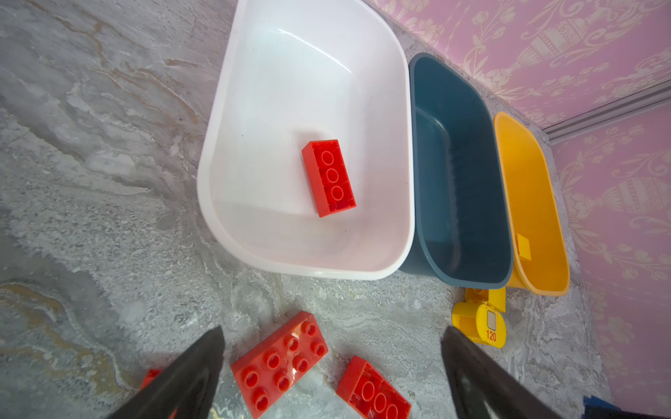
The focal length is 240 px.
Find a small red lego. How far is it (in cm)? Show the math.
Location: (273, 365)
Endpoints: (263, 341), (295, 382)
Span in pixels = √((295 - 263)² + (382 - 341)²) = 52 px
Real span ≈ 3.6 cm
Depth = focal length · real span / span in pixels = 240 · 3.6 / 52 = 16.6 cm
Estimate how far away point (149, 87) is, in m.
0.179
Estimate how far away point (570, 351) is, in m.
0.441
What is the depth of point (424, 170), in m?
0.327
